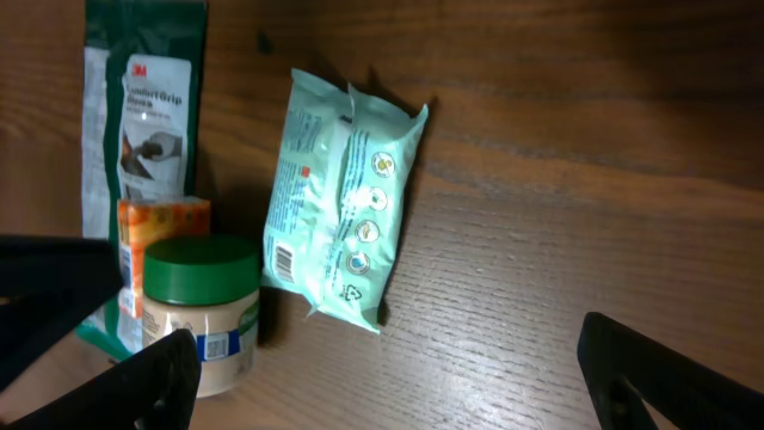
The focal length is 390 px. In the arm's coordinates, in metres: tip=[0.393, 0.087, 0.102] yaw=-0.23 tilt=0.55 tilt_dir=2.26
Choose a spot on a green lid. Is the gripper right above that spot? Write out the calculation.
Green lid: pixel (199, 268)
Going straight down, the gripper lands at: (477, 262)
Gap right in the image ~ -0.136 m
Gap up in the image ~ -0.007 m
Image right, in the arm's axes = (cos(yaw), sin(yaw)) = (cos(-0.23), sin(-0.23)) = (0.974, -0.228)
Image up, in the arm's axes = (-sin(yaw), cos(yaw)) = (0.228, 0.974)
Move = gap right * image right + gap up * image up = -0.136 * (0.974, -0.228) + (-0.007) * (0.228, 0.974) = (-0.134, 0.024) m
New position = tip + move = (0.393, 0.087) + (-0.134, 0.024) = (0.259, 0.111) m
Length of the move = sqrt((-0.134)**2 + 0.024**2) = 0.136 m
Lined up (within 0.02 m)? 0.136 >= 0.02, so no
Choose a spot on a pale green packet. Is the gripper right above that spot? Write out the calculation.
Pale green packet: pixel (351, 136)
Going straight down, the gripper lands at: (477, 262)
Gap right in the image ~ -0.058 m
Gap up in the image ~ 0.062 m
Image right, in the arm's axes = (cos(yaw), sin(yaw)) = (cos(-0.23), sin(-0.23)) = (0.974, -0.228)
Image up, in the arm's axes = (-sin(yaw), cos(yaw)) = (0.228, 0.974)
Move = gap right * image right + gap up * image up = -0.058 * (0.974, -0.228) + 0.062 * (0.228, 0.974) = (-0.042, 0.074) m
New position = tip + move = (0.393, 0.087) + (-0.042, 0.074) = (0.351, 0.161) m
Length of the move = sqrt((-0.042)**2 + 0.074**2) = 0.085 m
Lined up (within 0.02 m)? 0.085 >= 0.02, so no
